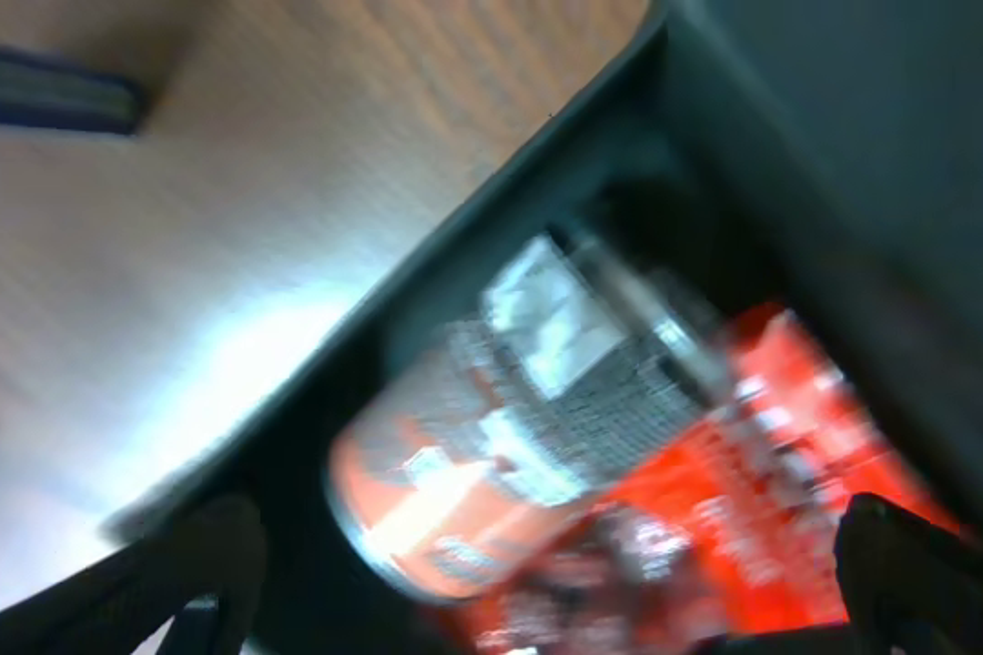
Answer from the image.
Ignoring sideways offset, the orange cylindrical cup at (497, 437) is ahead of the fingertips along the tool axis by 52 millimeters.
In this image, the orange cylindrical cup at (497, 437) sits on the gripper's left.
